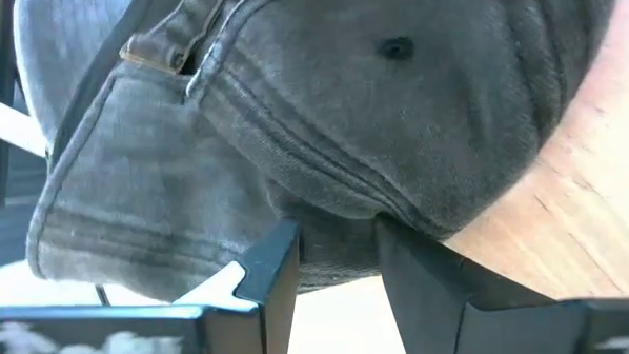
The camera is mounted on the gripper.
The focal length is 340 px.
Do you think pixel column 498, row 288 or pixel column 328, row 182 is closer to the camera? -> pixel column 498, row 288
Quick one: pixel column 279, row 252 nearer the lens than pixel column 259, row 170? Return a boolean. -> True
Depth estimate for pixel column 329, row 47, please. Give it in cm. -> 9.7
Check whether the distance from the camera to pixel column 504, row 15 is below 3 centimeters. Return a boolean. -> False
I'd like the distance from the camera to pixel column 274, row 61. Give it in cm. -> 9.7
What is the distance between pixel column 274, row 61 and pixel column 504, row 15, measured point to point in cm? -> 5.9
